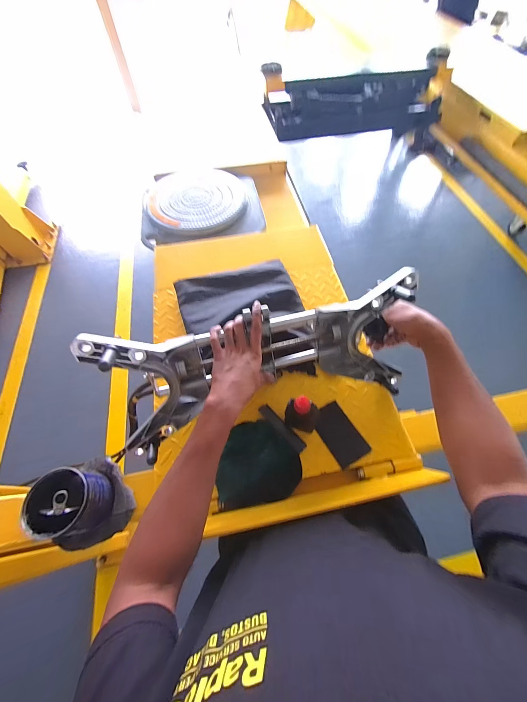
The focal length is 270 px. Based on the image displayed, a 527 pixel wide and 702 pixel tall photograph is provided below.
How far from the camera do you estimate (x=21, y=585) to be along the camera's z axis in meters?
1.23

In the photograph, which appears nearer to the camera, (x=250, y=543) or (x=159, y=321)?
(x=250, y=543)

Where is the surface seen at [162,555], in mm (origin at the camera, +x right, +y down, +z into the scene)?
(-123, 248, 332)

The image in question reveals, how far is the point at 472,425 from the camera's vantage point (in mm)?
397

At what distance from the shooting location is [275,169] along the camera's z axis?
1043mm

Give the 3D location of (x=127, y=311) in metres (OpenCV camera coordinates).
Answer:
(-0.990, -0.285, 1.989)

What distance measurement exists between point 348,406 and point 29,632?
5.734 feet

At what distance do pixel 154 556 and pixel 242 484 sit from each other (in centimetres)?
19.0

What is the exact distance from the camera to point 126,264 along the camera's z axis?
2.15 metres

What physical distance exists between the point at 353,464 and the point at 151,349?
0.42 meters

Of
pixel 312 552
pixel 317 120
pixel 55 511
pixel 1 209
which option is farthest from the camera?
pixel 1 209

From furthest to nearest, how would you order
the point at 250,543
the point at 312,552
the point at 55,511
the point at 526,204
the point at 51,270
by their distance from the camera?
1. the point at 51,270
2. the point at 526,204
3. the point at 55,511
4. the point at 250,543
5. the point at 312,552

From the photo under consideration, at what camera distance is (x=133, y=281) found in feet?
6.93

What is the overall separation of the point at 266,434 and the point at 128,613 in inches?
12.11

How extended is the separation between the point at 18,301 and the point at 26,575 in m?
2.10

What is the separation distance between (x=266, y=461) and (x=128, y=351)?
309 mm

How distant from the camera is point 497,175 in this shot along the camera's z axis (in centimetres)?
124.7

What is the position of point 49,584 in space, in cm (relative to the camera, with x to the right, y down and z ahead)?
(-97.8, 107.0, 125.1)

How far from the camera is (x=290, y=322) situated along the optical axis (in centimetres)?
52.4

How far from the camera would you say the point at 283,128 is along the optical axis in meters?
1.39

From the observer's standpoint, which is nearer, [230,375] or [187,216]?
[230,375]

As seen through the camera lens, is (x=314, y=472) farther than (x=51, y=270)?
No

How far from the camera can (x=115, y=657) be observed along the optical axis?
0.24 meters
